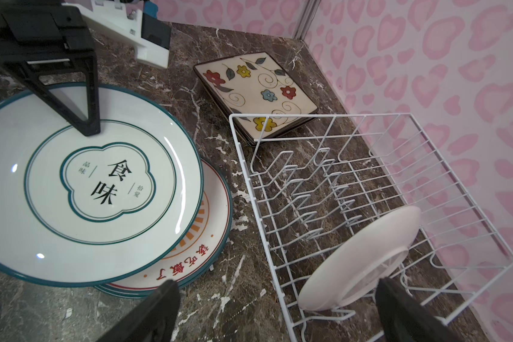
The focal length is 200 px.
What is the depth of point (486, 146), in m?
0.39
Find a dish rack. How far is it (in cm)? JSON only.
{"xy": [360, 165], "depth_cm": 51.7}
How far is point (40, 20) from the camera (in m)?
0.16
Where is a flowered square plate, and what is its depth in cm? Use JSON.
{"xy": [249, 84], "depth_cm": 46.1}
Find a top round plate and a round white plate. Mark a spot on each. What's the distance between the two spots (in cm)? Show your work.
Top round plate: pixel (94, 204), depth: about 22.2 cm
Round white plate: pixel (372, 253), depth: about 21.8 cm
Difference across the image: about 30.7 cm
Depth difference = 22.2 - 21.8 = 0.4 cm
Total distance = sqrt(difference across the image^2 + depth difference^2) = sqrt(30.7^2 + 0.4^2) = 30.7 cm
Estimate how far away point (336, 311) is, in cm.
32.7
